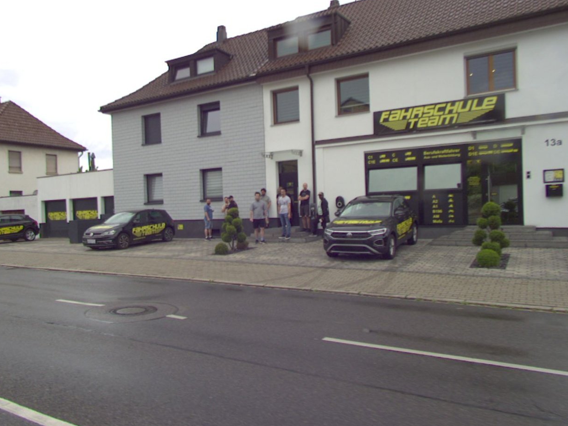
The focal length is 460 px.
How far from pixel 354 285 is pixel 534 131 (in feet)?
29.0

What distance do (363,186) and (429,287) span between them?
8426 millimetres

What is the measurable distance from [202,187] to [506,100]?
12.1 metres

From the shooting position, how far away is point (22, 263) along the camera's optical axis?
14.6 meters

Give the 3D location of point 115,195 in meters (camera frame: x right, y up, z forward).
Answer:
(-8.64, 0.85, 22.96)

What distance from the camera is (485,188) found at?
15.4m

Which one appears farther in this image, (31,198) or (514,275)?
(31,198)

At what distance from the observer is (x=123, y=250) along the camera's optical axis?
16.9 meters

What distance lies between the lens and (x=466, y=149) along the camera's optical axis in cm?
1555

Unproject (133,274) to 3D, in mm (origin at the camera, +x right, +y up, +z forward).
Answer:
(-3950, -1578, 11764)

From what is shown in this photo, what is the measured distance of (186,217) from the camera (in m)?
20.9

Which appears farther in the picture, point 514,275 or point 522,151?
point 522,151

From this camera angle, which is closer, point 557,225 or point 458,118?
point 557,225

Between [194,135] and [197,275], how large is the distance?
1076 cm

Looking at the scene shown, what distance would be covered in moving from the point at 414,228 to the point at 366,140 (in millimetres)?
3937

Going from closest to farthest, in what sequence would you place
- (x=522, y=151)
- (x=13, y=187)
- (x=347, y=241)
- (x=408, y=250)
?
(x=347, y=241) < (x=408, y=250) < (x=522, y=151) < (x=13, y=187)

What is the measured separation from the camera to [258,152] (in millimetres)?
19050

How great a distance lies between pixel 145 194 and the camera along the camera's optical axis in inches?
875

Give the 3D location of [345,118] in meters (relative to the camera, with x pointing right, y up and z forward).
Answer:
(2.22, 3.37, 17.35)

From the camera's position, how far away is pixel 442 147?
52.1ft

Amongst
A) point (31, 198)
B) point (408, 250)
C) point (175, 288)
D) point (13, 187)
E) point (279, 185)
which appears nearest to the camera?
point (175, 288)

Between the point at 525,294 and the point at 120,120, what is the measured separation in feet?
65.2

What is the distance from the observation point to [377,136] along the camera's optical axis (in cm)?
1666
